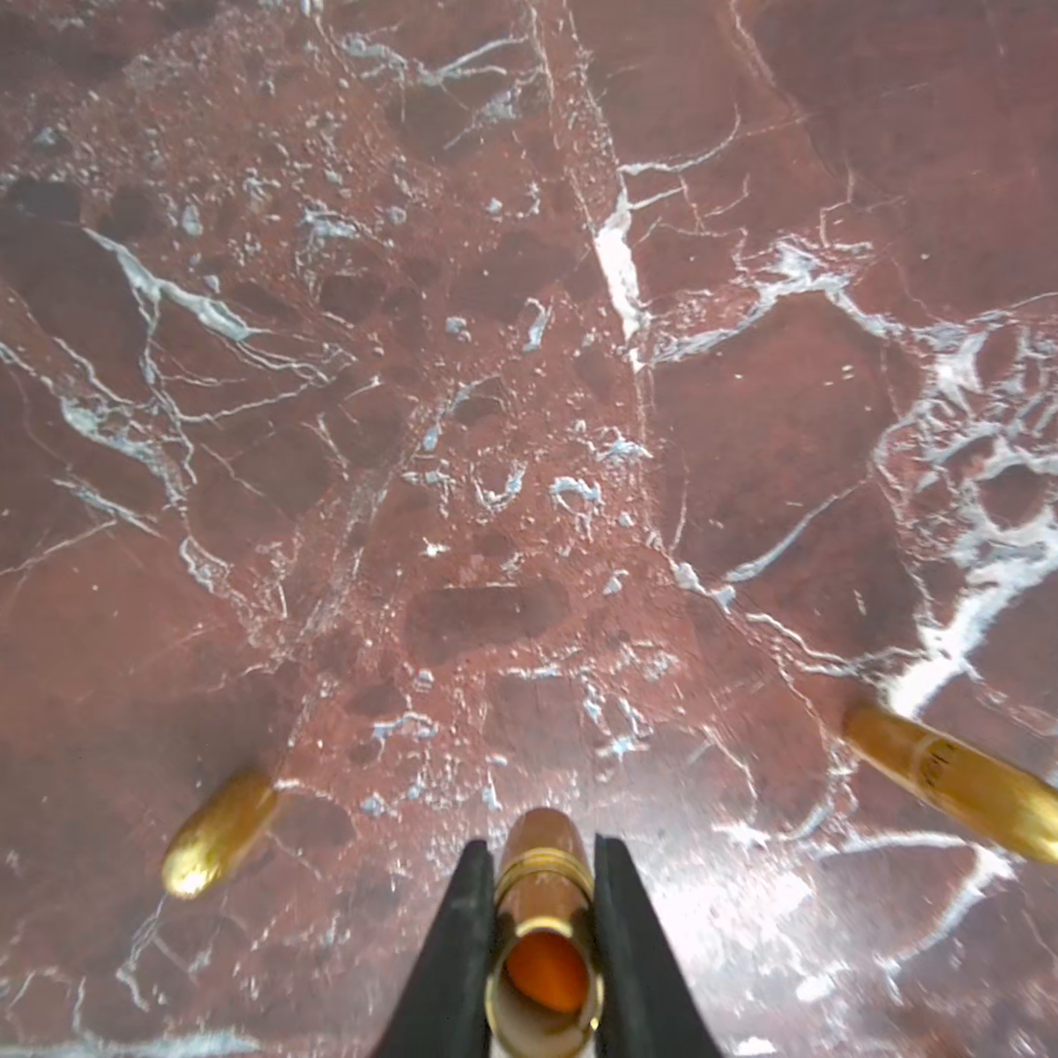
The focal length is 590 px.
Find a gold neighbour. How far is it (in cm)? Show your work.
Position in the image: (219, 833)
Edges: (194, 812), (243, 858)
Span in the image = √((243 - 194)² + (858 - 812)²) = 67 px
True span ≈ 1.8 cm
Depth = focal length × true span / span in the image = 590 × 1.8 / 67 = 15.9 cm
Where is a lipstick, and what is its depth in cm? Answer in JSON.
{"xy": [542, 903], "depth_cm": 7.7}
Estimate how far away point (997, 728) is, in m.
0.206
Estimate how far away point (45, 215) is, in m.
0.181
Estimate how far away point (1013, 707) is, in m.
0.207
